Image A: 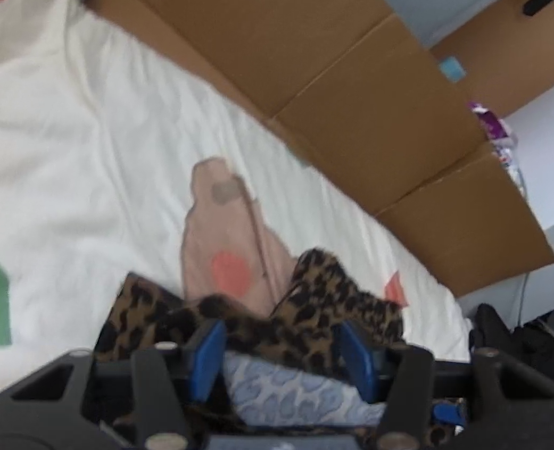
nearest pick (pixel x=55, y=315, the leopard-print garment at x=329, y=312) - pixel x=55, y=315
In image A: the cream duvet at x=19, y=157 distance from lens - 21cm
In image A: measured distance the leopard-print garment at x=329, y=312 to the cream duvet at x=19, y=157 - 25cm
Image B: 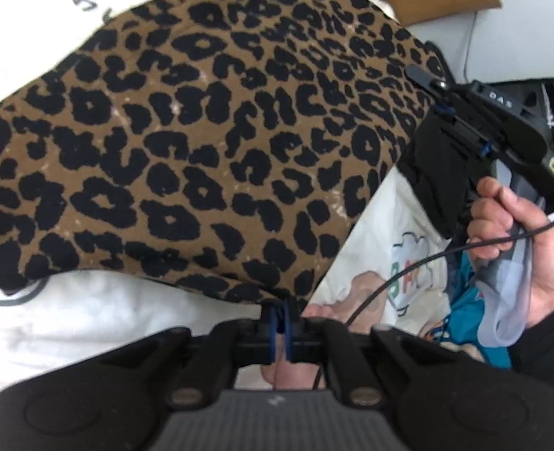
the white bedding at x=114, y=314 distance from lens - 16cm
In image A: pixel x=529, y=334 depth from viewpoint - 70cm
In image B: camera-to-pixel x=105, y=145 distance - 15cm
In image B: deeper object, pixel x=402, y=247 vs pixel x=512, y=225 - pixel x=402, y=247
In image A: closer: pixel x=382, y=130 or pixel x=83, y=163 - pixel x=83, y=163
